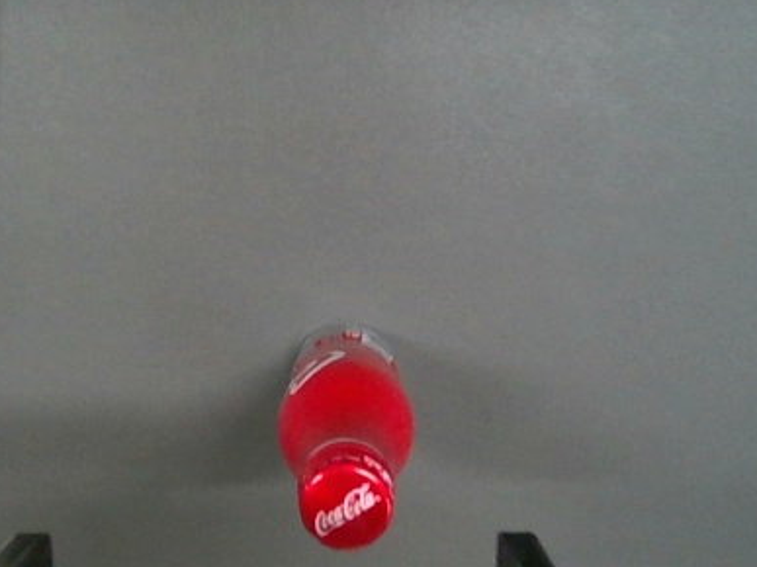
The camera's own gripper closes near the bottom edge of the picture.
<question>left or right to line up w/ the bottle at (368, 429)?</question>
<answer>right</answer>
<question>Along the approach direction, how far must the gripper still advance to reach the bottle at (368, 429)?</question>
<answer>~0.08m</answer>
